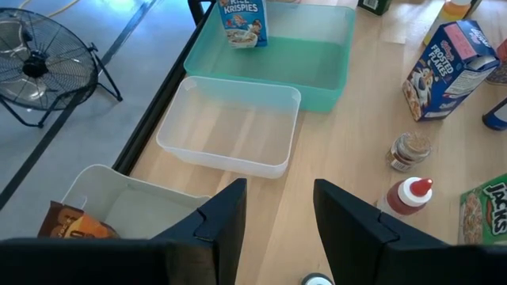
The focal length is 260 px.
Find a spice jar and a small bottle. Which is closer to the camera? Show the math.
Spice jar: at (409, 151), depth ≈ 32.2 cm
Small bottle: at (407, 197), depth ≈ 25.7 cm
Comparison: 25.7 < 32.2
Closer to the camera: small bottle
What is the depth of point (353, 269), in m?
0.071
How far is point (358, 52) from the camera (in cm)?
47.4
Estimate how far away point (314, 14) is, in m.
0.460
